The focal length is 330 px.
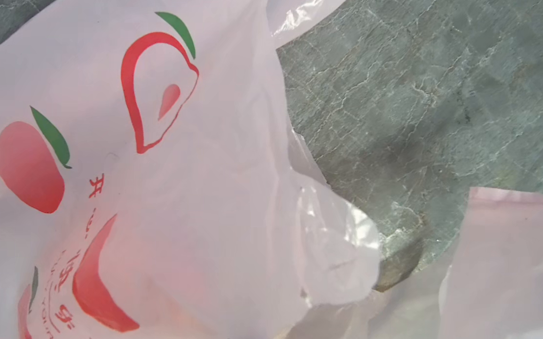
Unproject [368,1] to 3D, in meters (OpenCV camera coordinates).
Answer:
(0.074, -0.123, 0.269)

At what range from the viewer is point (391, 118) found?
26.9cm

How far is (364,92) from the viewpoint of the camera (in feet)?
0.878

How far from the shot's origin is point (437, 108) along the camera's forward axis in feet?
0.893

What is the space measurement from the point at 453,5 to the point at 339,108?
116 mm

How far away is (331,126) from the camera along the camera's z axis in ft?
0.870

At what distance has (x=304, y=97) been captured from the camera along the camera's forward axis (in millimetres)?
264

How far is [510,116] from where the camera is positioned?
0.907 ft

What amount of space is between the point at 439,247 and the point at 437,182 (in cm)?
4.7

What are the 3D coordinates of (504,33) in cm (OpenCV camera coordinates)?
(17.9, -9.9, 27.7)

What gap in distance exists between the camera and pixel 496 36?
0.277 m

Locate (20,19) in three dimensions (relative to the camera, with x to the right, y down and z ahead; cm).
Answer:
(-20.5, -11.4, 24.7)

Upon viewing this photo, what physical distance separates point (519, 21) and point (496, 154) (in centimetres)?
9.9

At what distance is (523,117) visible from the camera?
0.277 metres

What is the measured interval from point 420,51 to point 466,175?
97 millimetres

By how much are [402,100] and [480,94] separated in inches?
2.38

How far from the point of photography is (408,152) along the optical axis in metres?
0.270
